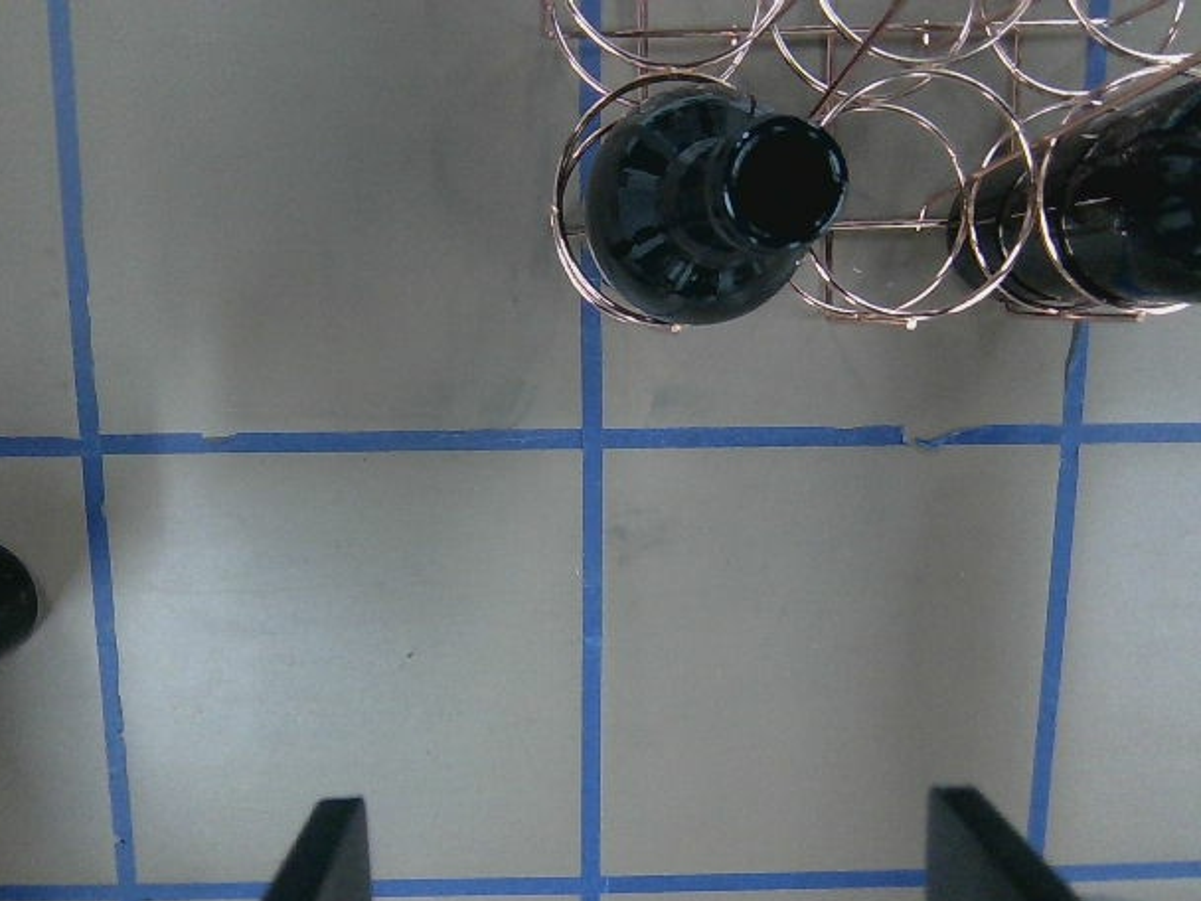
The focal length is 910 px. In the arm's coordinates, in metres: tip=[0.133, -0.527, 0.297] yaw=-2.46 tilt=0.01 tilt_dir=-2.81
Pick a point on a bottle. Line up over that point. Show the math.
Bottle: at (716, 188)
Where the gripper would land: (594, 534)
Gap right in the image ≈ 0.019 m
Gap up in the image ≈ 0.114 m
Image right, in the arm's axes = (cos(yaw), sin(yaw)) = (cos(-2.46), sin(-2.46)) = (-0.777, -0.630)
Image up, in the arm's axes = (-sin(yaw), cos(yaw)) = (0.630, -0.777)
Move = gap right × image right + gap up × image up = 0.019 × (-0.777, -0.630) + 0.114 × (0.630, -0.777) = (0.057, -0.101) m
New position = tip + move = (0.133, -0.527) + (0.057, -0.101) = (0.190, -0.628) m
Distance to move = √(0.057² + (-0.101)²) = 0.116 m
Lined up before the move (within 0.02 m)? 0.116 ≥ 0.02, so no
